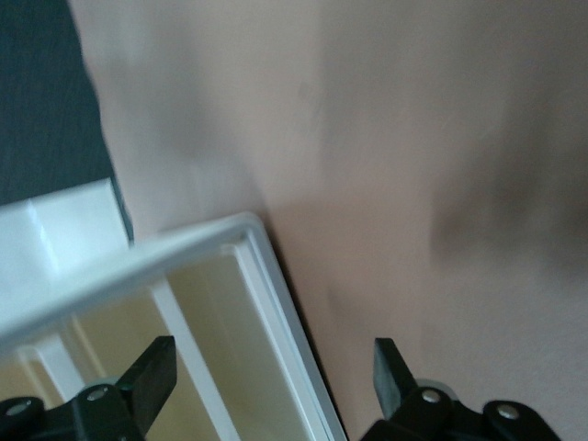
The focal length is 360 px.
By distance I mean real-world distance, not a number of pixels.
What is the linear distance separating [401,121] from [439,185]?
34mm

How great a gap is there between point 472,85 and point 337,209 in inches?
4.06

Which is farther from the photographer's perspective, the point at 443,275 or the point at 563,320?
the point at 443,275

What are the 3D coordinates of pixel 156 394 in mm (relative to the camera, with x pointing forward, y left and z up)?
(131, 52, -63)

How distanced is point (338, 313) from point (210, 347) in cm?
9.7

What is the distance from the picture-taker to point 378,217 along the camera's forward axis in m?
0.20

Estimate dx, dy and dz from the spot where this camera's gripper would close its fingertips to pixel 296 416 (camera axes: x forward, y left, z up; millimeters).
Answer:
(140, -10, -103)

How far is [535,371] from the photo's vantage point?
15.5 cm

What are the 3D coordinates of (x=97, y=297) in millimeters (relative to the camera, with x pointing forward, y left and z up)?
(210, 118, -43)

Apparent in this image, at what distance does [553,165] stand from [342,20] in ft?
0.37

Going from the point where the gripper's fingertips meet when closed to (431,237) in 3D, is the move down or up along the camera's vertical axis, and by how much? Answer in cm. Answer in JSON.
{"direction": "up", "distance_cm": 5.6}

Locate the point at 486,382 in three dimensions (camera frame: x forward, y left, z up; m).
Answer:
(0.177, -0.095, -0.079)

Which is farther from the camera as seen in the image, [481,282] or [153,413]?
[481,282]

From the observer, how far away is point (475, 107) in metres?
0.14

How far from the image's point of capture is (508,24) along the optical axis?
0.12 metres

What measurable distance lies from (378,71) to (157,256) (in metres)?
0.17

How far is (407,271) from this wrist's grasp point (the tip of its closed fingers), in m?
0.08

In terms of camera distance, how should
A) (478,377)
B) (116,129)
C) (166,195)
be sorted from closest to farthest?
(478,377)
(166,195)
(116,129)

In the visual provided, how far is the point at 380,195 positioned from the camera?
18.7cm

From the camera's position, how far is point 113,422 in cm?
8.8

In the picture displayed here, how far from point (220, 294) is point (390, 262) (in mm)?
132

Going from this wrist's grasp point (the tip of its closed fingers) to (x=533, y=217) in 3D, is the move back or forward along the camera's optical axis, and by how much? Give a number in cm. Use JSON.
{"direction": "back", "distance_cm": 3.1}

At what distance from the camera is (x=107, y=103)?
0.52 metres

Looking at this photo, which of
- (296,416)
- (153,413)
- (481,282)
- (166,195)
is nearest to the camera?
(153,413)

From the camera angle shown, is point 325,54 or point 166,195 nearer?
point 325,54

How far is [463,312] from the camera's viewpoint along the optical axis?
6.82 inches

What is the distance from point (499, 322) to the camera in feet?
0.52
